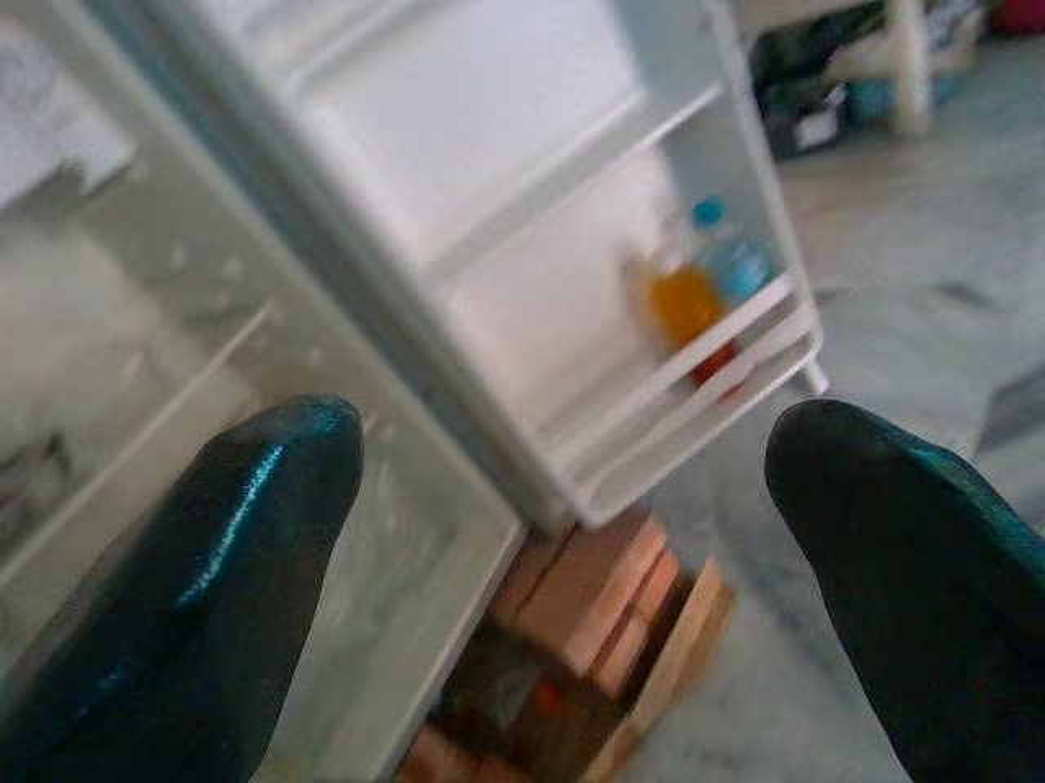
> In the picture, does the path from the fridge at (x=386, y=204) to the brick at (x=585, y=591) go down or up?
down
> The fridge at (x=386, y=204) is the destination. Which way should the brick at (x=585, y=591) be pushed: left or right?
left
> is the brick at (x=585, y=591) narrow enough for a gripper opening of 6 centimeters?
no
